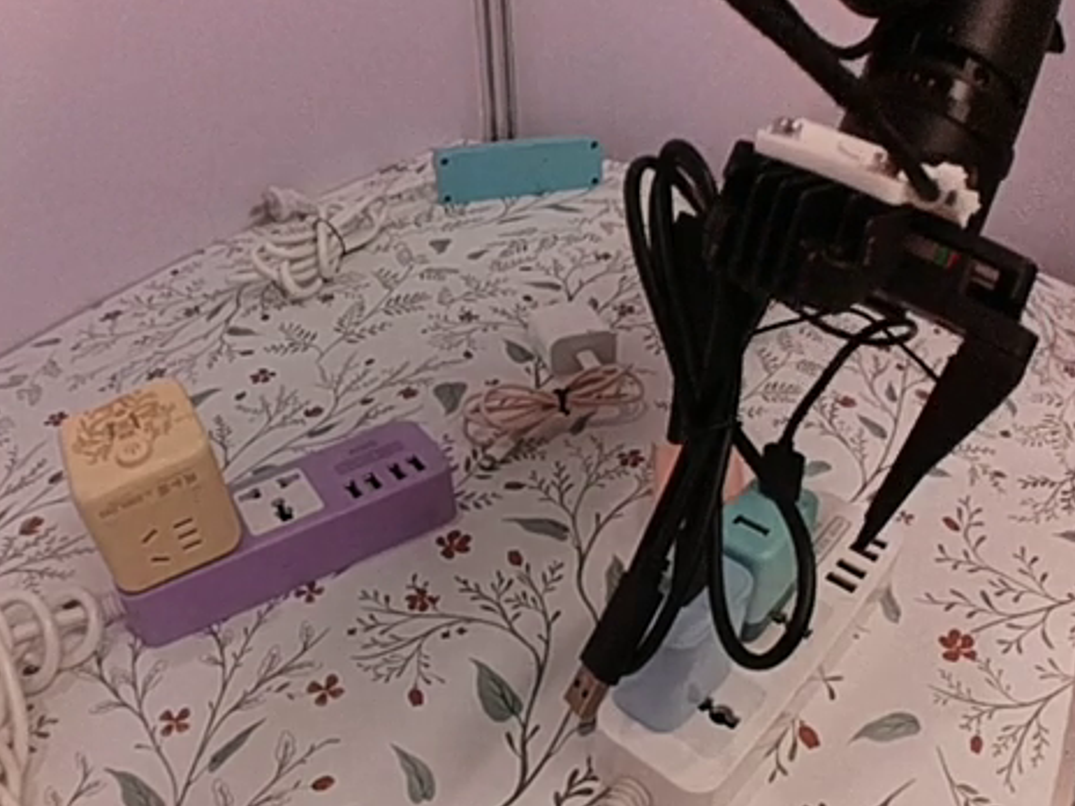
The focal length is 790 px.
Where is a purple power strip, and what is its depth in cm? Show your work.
Position in the image: (367, 494)
Edges: (260, 478), (305, 583)
Apparent size = √((305 - 260)² + (583 - 478)²) = 114 px
True size ≈ 5.3 cm
Distance from the camera = focal length · true size / apparent size = 790 · 5.3 / 114 = 36.7 cm
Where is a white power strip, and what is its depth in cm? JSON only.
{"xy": [691, 767], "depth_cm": 22.8}
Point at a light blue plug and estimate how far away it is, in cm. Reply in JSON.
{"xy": [686, 672], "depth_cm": 23.5}
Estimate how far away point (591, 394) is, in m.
0.417
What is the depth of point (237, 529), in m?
0.312
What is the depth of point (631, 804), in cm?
24.4
